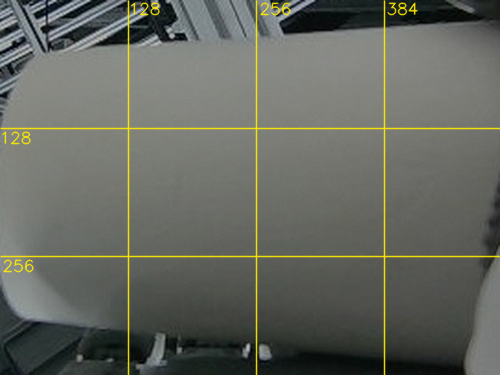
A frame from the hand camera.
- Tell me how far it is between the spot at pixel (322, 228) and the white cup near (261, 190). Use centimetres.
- 1.0 cm
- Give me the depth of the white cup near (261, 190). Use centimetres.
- 12.3 cm
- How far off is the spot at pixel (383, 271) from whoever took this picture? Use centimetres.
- 11.8 cm
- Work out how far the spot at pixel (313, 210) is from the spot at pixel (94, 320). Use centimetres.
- 4.5 cm
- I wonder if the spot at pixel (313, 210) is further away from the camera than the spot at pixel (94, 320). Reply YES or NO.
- NO
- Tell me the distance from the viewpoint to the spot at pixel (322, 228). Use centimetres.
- 12.0 cm
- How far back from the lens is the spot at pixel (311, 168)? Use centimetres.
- 12.0 cm
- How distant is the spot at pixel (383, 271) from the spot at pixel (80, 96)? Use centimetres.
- 5.6 cm
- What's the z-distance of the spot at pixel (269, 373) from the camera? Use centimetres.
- 11.9 cm
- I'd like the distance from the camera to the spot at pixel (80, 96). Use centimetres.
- 13.7 cm
